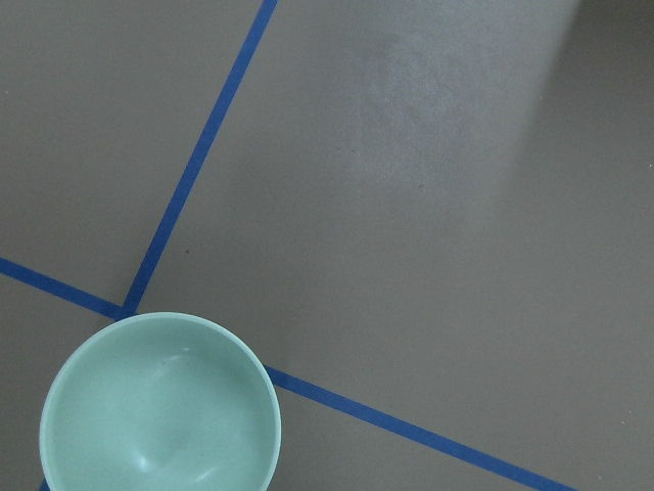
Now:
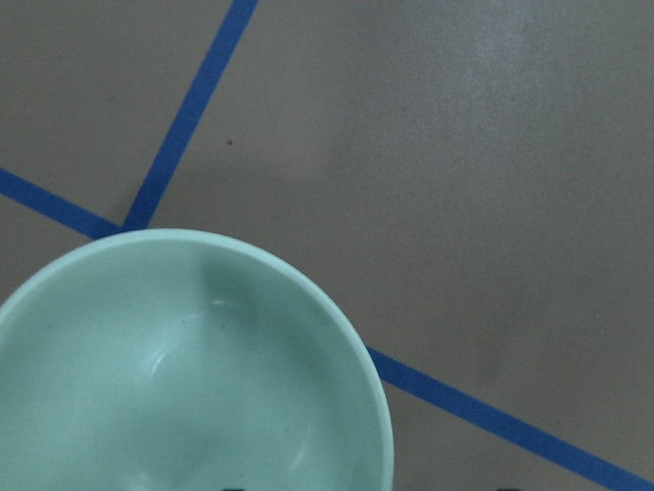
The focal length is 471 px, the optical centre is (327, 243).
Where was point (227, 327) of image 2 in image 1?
[190, 364]
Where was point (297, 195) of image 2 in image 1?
[230, 282]
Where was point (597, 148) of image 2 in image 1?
[402, 245]
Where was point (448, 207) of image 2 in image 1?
[319, 283]
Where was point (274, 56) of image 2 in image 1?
[212, 200]
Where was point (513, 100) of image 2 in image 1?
[353, 220]
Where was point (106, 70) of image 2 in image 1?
[110, 212]
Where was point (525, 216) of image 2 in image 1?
[364, 286]
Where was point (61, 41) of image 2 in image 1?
[81, 195]
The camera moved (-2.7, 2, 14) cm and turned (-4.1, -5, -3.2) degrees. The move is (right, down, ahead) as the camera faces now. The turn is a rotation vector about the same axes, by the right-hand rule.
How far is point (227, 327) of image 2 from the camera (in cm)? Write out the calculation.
In image 1: (190, 364)
Lens distortion: small
With the camera's turn undone = (190, 364) rotated by (4.1, 5, 3.2) degrees = (230, 320)
Parallax in y = 320 - 327 = -7 px, too small to triangulate
Estimated depth: about 18.7 cm
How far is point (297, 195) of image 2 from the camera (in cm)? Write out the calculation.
In image 1: (230, 282)
Lens distortion: small
With the camera's turn undone = (230, 282) rotated by (4.1, 5, 3.2) degrees = (271, 244)
Parallax in y = 244 - 195 = 49 px
Pixels from centre = 244 - 243 = 1 px
Depth = (focal length * move down - pixels from centre * move ahead) / parallax = (471 * 2 - 1 * 14) / 49 = (942 - 14) / 49 = 928 / 49 = 18.9 cm
